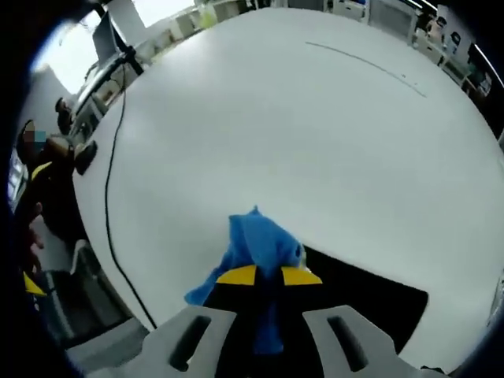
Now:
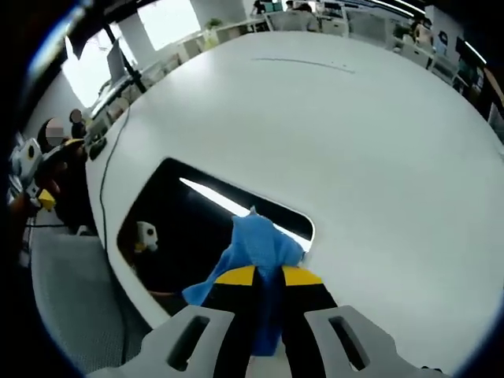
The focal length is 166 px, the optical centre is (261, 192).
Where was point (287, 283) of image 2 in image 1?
on the gripper
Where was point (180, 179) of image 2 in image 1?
hidden
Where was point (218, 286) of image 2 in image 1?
on the gripper
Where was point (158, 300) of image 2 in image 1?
out of view
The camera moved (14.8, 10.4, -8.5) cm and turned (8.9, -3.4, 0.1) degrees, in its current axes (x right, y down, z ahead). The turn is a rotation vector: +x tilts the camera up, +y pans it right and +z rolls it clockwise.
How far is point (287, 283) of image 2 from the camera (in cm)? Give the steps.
In image 1: it moves with the camera, so can't triangulate
Depth ≈ 8.2 cm
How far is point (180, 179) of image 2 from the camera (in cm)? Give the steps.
In image 1: hidden, so can't triangulate
Depth ≈ 19.2 cm
